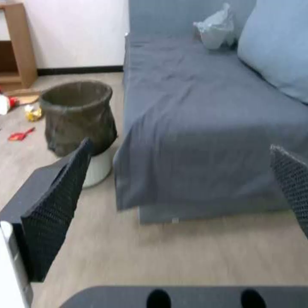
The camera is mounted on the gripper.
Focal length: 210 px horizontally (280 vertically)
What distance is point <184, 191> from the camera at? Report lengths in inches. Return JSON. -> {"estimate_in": 22.7}
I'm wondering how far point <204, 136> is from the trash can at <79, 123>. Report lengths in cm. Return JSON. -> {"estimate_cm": 41.5}
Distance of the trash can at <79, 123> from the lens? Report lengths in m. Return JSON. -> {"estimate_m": 0.702}
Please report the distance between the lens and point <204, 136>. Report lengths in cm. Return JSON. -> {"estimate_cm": 53.6}
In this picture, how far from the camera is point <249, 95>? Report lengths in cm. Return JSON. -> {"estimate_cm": 66.5}
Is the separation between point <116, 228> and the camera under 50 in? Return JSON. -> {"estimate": true}
